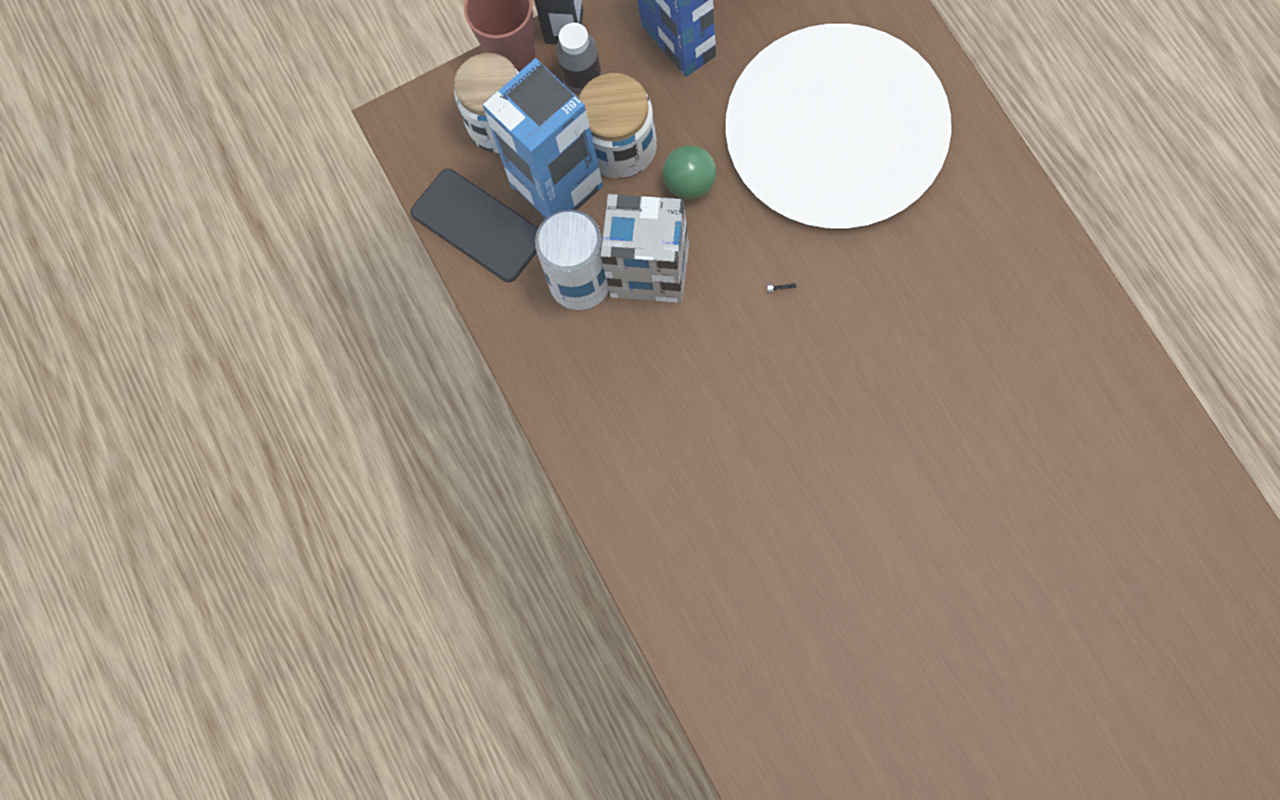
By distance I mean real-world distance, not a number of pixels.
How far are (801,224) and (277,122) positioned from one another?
107.5cm

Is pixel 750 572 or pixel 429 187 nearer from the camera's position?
pixel 750 572

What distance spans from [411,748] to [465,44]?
1.052m

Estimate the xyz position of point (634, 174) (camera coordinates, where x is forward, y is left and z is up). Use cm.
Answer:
(182.7, 0.6, 24.2)

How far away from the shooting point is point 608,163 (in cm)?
179.6

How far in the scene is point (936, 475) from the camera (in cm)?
171.9

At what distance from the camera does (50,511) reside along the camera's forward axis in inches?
95.32

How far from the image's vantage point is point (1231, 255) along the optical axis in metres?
2.406

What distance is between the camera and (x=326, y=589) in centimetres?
236.0

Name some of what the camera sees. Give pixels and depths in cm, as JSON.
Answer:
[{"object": "ball", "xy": [689, 172], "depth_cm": 177.4}, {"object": "plate", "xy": [838, 125], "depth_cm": 183.2}]

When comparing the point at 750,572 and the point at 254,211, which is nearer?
the point at 750,572

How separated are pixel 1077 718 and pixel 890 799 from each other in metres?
0.197

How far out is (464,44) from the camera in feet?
8.489

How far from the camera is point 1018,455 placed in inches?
67.67

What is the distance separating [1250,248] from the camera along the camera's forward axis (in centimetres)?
240.7

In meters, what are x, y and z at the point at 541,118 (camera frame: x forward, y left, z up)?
(1.645, 0.095, 0.272)

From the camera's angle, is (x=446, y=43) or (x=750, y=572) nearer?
(x=750, y=572)

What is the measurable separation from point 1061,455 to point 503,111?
2.142 ft
